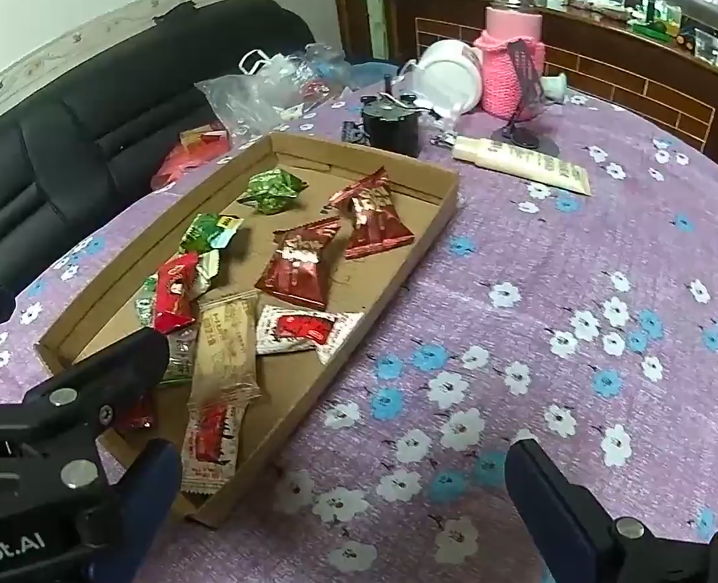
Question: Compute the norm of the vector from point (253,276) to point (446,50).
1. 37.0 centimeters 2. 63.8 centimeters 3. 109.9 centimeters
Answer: 1. 37.0 centimeters

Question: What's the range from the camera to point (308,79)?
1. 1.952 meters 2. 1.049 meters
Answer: 2. 1.049 meters

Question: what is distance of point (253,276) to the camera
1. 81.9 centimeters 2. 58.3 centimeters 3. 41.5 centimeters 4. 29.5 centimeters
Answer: 4. 29.5 centimeters

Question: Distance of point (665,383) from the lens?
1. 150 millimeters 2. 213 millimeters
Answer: 2. 213 millimeters

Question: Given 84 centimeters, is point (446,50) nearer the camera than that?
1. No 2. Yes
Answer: 2. Yes

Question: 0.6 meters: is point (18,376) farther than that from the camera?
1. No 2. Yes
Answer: 1. No

